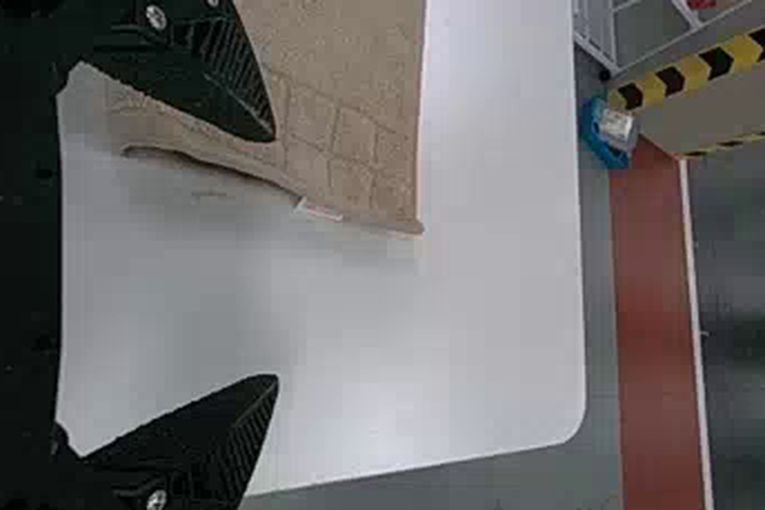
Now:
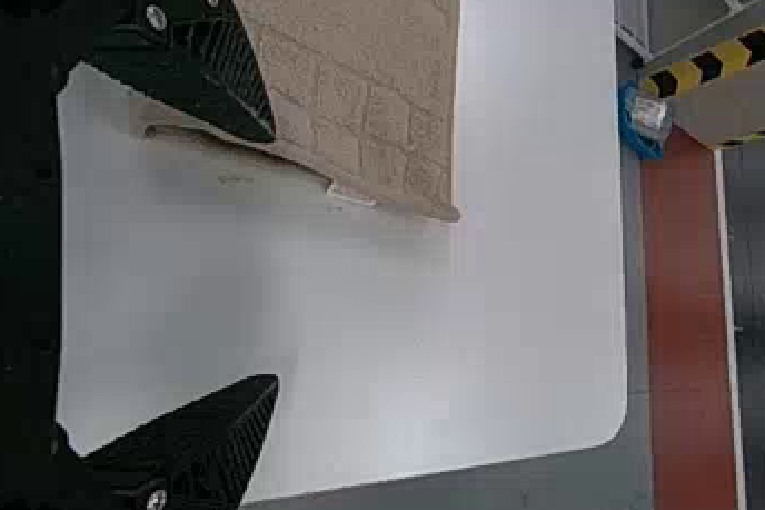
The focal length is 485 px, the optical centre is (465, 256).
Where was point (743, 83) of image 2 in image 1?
[705, 97]
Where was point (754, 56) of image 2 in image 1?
[714, 72]
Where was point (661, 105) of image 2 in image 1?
[628, 117]
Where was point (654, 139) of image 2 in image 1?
[622, 149]
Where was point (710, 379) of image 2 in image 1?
[677, 383]
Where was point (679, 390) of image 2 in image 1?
[647, 394]
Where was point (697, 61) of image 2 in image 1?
[661, 75]
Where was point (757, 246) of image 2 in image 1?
[721, 253]
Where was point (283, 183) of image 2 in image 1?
[255, 199]
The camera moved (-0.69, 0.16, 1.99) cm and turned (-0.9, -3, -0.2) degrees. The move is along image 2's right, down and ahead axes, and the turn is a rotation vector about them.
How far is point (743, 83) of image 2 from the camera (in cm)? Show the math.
Same point in image 1: (705, 97)
Lens distortion: small
With the camera's turn undone = (705, 97) rotated by (0.9, 3, 0.2) degrees = (739, 85)
Shift in x = 739 - 743 = -4 px, too small to triangulate
Estimated depth ≈ 207.4 cm
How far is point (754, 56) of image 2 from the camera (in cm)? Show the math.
Same point in image 1: (714, 72)
Lens distortion: small
With the camera's turn undone = (714, 72) rotated by (0.9, 3, 0.2) degrees = (749, 59)
Shift in x = 749 - 754 = -5 px, too small to triangulate
Estimated depth ≈ 188.6 cm
